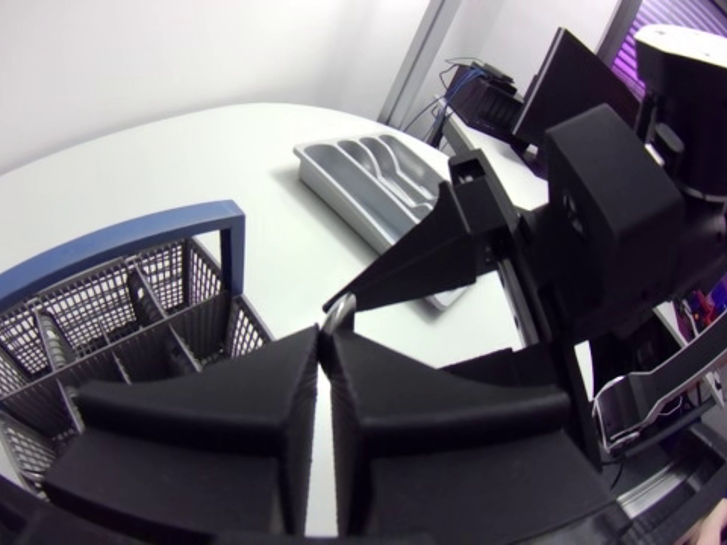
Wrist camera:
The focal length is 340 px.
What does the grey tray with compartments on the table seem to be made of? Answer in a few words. Molded grey plastic
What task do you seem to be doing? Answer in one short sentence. I seem to be moving cutlery between the basket and the grey tray.
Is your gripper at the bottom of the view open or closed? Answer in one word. Closed
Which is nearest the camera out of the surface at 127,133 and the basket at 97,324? The basket at 97,324
